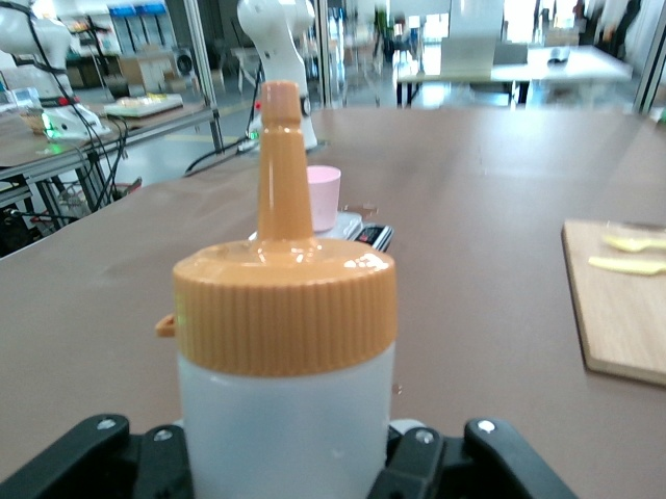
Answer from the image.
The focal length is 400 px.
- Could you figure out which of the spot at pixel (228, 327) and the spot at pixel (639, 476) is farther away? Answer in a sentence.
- Of the spot at pixel (228, 327) and the spot at pixel (639, 476), the one sitting further away is the spot at pixel (639, 476).
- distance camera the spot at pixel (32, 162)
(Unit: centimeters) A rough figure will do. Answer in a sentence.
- The distance from the camera to the spot at pixel (32, 162) is 128 centimetres.
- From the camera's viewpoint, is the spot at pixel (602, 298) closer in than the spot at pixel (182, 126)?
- Yes
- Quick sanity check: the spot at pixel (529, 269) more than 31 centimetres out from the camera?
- Yes
